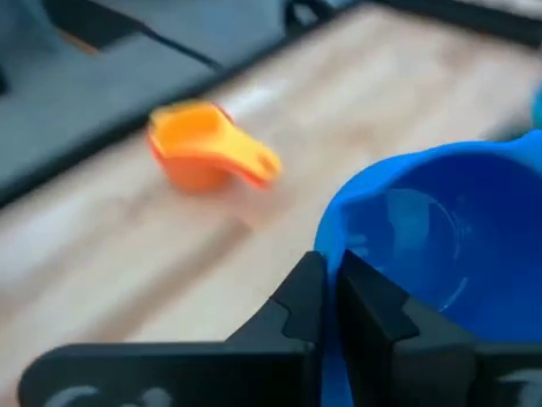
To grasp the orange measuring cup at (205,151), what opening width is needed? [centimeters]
10.2 cm.
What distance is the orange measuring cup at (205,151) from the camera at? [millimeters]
344 mm.
